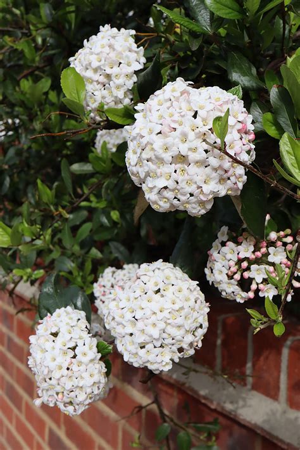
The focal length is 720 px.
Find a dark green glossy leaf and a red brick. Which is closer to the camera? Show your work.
Dark green glossy leaf: at (254, 205), depth: about 56.2 cm
Red brick: at (235, 347), depth: about 73.7 cm
Compare the depths: 56.2 < 73.7
Closer to the camera: dark green glossy leaf
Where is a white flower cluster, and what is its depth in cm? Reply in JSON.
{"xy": [187, 147], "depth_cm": 51.8}
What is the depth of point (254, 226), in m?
0.563
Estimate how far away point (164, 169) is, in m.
0.527
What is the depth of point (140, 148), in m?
0.538
